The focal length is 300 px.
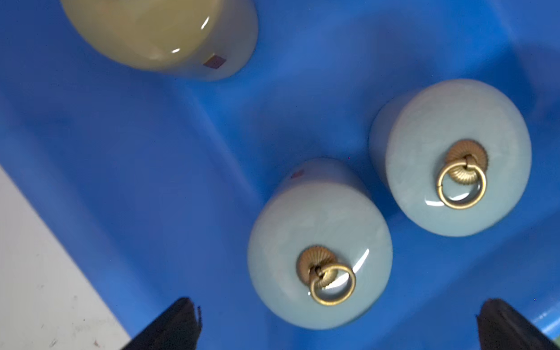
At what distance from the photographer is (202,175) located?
0.232 m

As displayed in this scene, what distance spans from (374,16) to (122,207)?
0.667ft

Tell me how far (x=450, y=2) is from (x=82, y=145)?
254mm

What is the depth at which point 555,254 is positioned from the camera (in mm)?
131

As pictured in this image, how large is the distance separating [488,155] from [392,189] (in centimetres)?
5.1

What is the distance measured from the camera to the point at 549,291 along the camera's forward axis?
0.399 feet

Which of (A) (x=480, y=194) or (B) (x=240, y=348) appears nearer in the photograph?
(A) (x=480, y=194)

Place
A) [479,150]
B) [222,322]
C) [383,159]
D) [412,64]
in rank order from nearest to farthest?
[479,150], [383,159], [222,322], [412,64]

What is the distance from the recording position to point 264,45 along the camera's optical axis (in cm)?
23.5

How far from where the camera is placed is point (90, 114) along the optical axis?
6.83 inches

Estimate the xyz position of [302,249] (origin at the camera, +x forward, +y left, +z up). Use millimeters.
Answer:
(161, -13, -36)

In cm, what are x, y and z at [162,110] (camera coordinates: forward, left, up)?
(22.8, 8.0, 4.4)

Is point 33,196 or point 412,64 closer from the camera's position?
point 33,196

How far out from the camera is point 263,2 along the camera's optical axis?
0.750 ft

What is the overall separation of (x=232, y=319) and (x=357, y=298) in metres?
0.075

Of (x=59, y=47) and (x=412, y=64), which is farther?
(x=412, y=64)

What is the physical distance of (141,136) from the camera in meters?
0.197

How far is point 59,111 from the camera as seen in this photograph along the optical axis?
0.521ft

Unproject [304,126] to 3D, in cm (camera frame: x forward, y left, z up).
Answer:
(24.2, -2.1, 3.7)

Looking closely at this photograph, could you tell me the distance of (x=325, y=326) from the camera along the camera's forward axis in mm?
172

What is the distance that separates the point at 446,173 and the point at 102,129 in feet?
0.586

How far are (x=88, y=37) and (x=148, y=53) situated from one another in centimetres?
3.0

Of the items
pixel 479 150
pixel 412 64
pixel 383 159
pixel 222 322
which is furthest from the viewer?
pixel 412 64
